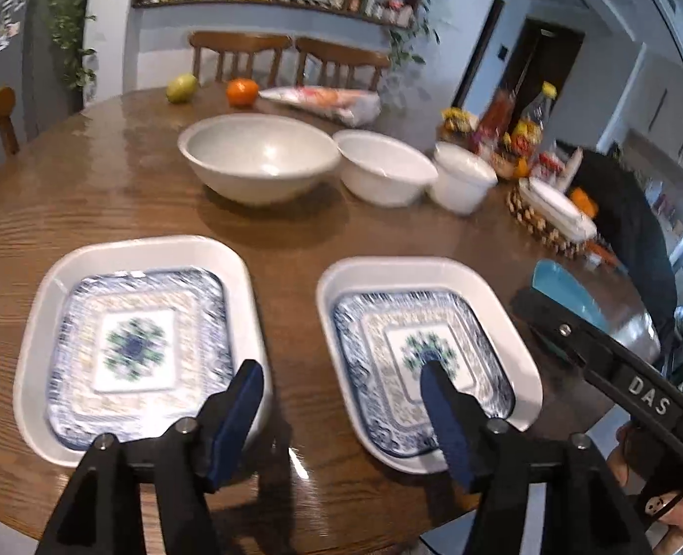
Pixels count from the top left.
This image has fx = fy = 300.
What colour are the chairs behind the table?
The chairs are brown.
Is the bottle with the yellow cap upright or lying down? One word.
Upright
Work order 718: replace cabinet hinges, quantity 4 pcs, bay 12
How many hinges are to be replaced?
4 pcs
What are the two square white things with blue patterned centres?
They are shallow square dishes or trays.
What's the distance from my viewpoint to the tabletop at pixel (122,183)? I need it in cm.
24.4cm from the camera.
